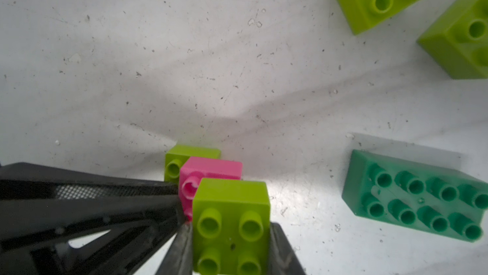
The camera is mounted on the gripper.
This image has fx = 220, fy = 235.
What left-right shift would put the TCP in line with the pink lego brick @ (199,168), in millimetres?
left 18
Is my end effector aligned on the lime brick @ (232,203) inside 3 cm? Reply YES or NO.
YES.
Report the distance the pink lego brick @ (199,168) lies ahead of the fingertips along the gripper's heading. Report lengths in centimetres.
2.8
